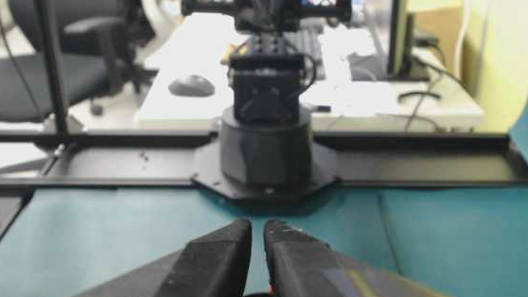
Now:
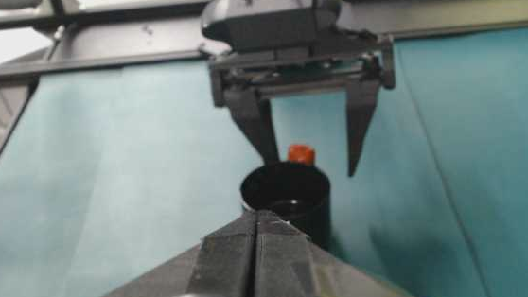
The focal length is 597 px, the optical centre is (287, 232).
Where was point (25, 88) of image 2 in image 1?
[18, 199]
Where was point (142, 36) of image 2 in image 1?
[139, 161]
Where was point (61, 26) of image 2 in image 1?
[62, 145]
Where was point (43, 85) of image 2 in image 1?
[36, 198]
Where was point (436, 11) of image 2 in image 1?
[414, 165]
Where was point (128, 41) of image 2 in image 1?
[124, 164]
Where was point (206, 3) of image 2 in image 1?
[204, 137]
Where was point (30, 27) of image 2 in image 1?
[31, 143]
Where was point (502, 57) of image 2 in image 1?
[474, 212]
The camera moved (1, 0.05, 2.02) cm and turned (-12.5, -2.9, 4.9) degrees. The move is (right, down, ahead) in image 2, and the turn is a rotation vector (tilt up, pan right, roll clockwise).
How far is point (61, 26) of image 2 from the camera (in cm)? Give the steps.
In image 1: (62, 145)
Lens distortion: small
Without the rotation = (62, 145) rotated by (12.5, 2.9, -4.9) degrees = (72, 28)
Disparity in x = 72 - 61 = 11 px
Pixels from centre = 72 - 287 = -215 px
Depth = (focal length × move right - pixels from centre × move ahead) / disparity = (597 × 1 - (-215) × 2.02) / 11 = (597 - (-434.3)) / 11 = 1031.3 / 11 = 93.8 cm
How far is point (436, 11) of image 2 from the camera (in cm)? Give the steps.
In image 1: (414, 165)
Lens distortion: small
Without the rotation = (414, 165) rotated by (12.5, 2.9, -4.9) degrees = (441, 13)
Disparity in x = 441 - 436 = 5 px, too small to triangulate
Depth by eye ≈ 86.6 cm
